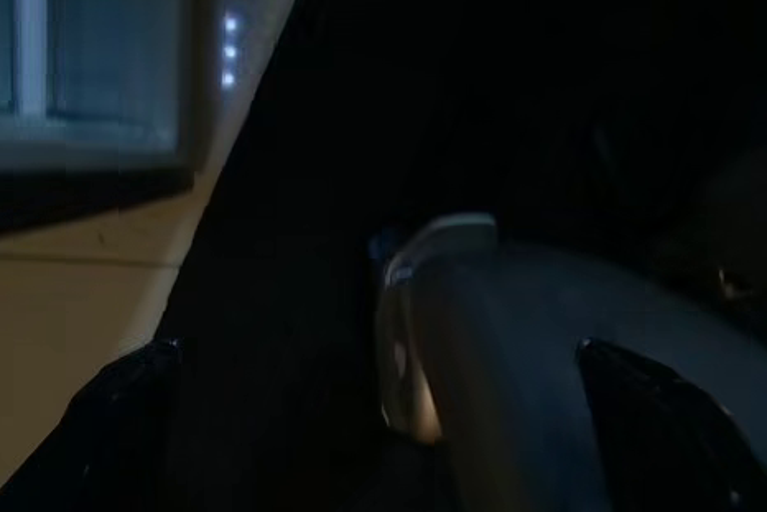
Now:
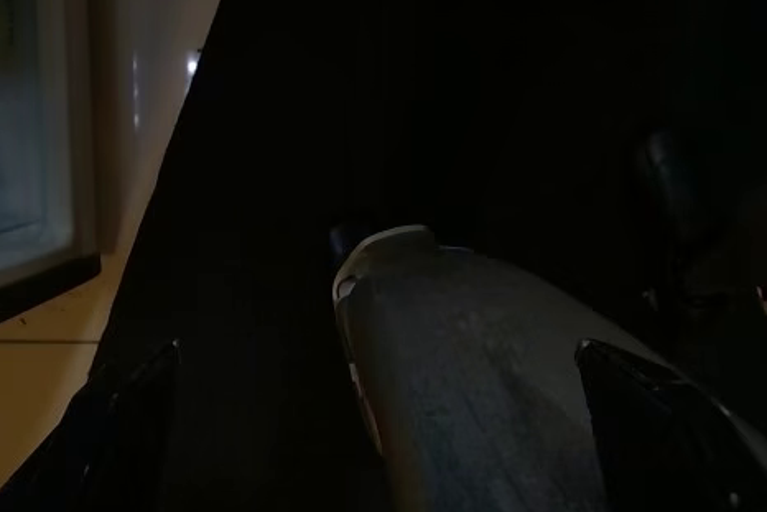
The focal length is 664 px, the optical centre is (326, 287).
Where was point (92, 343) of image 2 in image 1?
[174, 267]
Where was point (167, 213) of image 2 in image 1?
[260, 135]
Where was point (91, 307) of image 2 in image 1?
[175, 228]
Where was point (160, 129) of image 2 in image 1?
[259, 48]
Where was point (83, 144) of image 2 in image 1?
[187, 53]
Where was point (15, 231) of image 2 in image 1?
[128, 126]
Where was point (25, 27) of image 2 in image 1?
out of view
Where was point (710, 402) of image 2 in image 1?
on the gripper
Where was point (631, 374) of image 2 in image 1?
on the gripper
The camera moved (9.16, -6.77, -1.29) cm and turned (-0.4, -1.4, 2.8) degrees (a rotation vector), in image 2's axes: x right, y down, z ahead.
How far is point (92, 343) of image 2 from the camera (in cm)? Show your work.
In image 1: (174, 267)
Lens distortion: small
With the camera's turn undone = (174, 267) rotated by (0.4, 1.4, -2.8) degrees = (190, 269)
Shift in x = 190 − 92 = 98 px
Pixels from centre = 190 − 326 = -136 px
Depth = (focal length × move right − pixels from centre × move ahead) / shift = (664 × 9.16 − (-136) × (-1.29)) / 98 = (6082.24 − 175.44) / 98 = 5906.8 / 98 = 60.3 cm
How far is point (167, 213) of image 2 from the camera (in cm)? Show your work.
In image 1: (260, 135)
Lens distortion: small
With the camera's turn undone = (260, 135) rotated by (0.4, 1.4, -2.8) degrees = (269, 133)
Shift in x = 269 − 167 = 102 px
Pixels from centre = 269 − 326 = -57 px
Depth = (focal length × move right − pixels from centre × move ahead) / shift = (664 × 9.16 − (-57) × (-1.29)) / 102 = (6082.24 − 73.53) / 102 = 6008.71 / 102 = 58.9 cm
